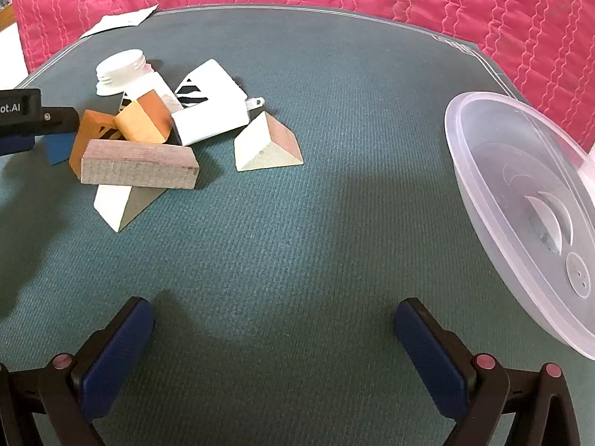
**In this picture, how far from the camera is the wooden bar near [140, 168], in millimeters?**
Measured from the camera, the wooden bar near [140, 168] is 127 mm away.

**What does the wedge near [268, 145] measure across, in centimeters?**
Side to side, the width of the wedge near [268, 145] is about 3.6 cm.

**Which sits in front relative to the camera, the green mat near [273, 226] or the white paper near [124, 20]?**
The nearer to the camera, of the green mat near [273, 226] and the white paper near [124, 20], is the green mat.

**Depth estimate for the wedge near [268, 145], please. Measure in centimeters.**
From the lens, the wedge near [268, 145] is about 14.9 cm away.

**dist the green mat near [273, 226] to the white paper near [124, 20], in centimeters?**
A straight line from the green mat near [273, 226] to the white paper near [124, 20] would be 53.7 cm long.

